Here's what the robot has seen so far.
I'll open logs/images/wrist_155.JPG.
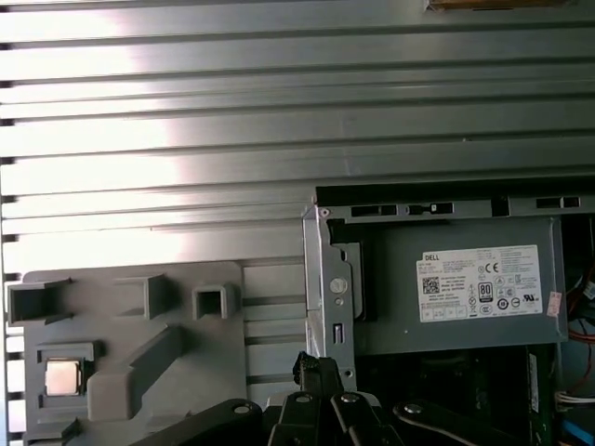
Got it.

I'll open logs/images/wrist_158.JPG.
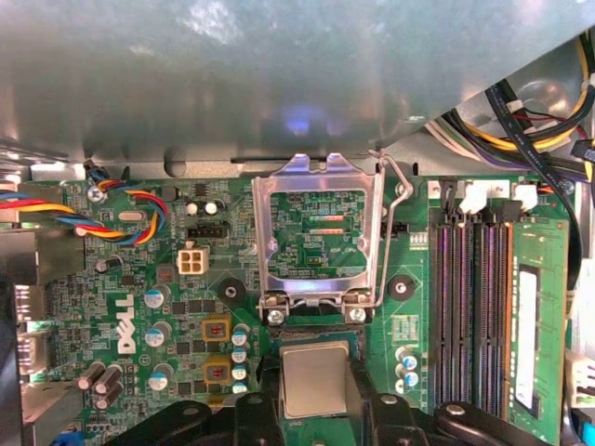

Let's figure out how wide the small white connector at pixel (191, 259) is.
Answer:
Just about 1.2 centimeters.
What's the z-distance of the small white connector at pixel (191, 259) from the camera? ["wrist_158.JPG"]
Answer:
It's 14.8 centimeters away.
